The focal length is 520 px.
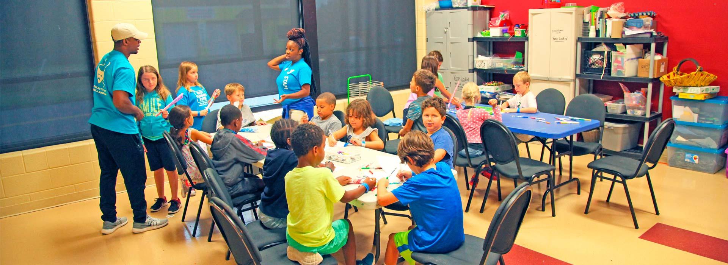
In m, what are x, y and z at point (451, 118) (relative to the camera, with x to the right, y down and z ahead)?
(0.71, -0.12, 4.24)

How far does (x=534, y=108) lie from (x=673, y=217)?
1522mm

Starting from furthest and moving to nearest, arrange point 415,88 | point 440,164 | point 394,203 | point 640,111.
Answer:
point 640,111 > point 415,88 > point 394,203 > point 440,164

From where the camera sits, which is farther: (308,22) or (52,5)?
(308,22)

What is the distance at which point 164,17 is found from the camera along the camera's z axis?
5227mm

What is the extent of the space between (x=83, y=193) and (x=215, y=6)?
228 centimetres

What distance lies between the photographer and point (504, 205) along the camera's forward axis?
224 cm

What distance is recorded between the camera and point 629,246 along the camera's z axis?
142 inches

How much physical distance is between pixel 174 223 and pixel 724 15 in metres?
5.47

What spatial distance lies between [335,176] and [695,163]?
405 centimetres

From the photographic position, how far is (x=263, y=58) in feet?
19.5

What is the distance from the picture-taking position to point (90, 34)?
484 centimetres

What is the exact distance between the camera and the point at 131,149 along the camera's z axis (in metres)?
3.90

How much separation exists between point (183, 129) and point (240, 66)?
1.90 meters

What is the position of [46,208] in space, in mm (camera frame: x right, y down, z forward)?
(-2920, 695, 4816)

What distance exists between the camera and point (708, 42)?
525 cm

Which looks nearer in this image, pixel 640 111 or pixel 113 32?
pixel 113 32

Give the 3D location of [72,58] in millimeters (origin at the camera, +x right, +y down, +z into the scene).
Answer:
(-2693, -684, 4840)

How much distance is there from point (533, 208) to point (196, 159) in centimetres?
269

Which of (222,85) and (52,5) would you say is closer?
(52,5)

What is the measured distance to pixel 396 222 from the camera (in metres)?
4.16

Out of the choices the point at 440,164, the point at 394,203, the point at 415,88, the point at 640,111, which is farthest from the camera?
the point at 640,111

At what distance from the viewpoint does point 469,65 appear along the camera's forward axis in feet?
22.7
